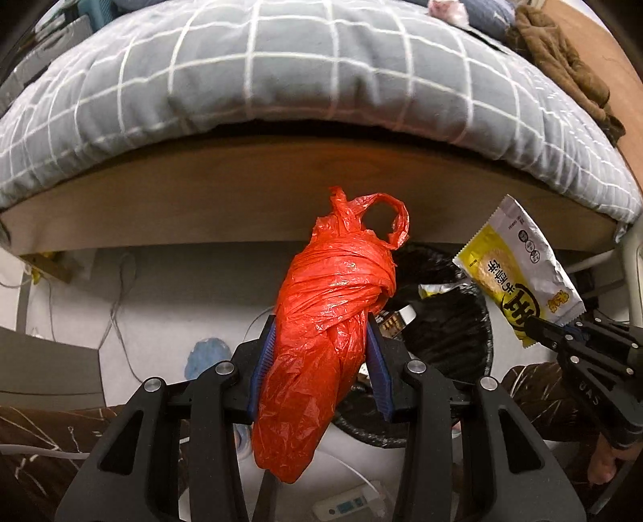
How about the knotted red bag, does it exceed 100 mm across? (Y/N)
N
